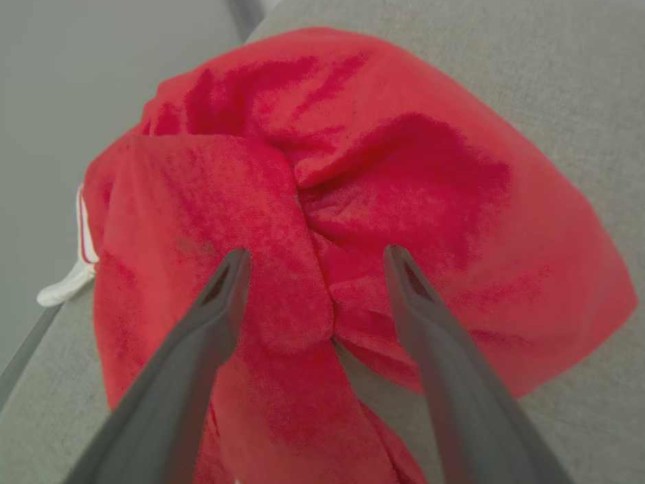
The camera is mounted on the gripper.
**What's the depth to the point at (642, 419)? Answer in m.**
0.134

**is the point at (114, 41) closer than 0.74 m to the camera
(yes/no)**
Yes.

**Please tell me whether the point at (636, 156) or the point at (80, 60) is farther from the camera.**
point at (80, 60)

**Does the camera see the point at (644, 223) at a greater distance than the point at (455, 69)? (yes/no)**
No.

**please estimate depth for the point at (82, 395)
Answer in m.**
0.189

